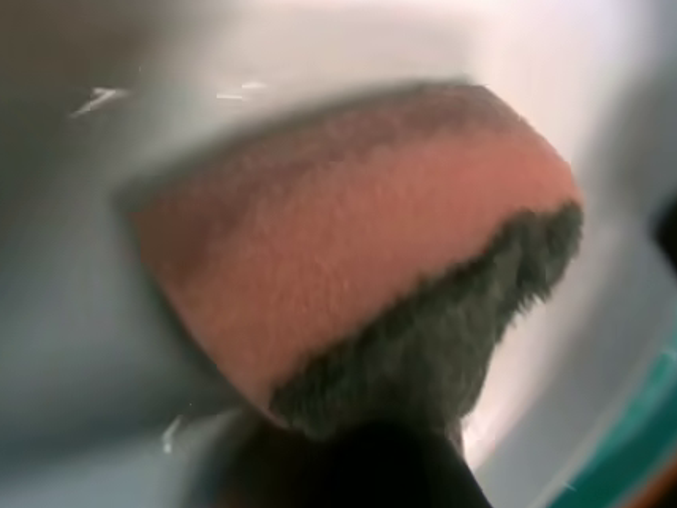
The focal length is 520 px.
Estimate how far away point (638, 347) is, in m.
0.148
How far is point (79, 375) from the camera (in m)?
0.072
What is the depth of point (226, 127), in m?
0.069
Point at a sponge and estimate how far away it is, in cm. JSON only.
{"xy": [353, 246], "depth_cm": 7.4}
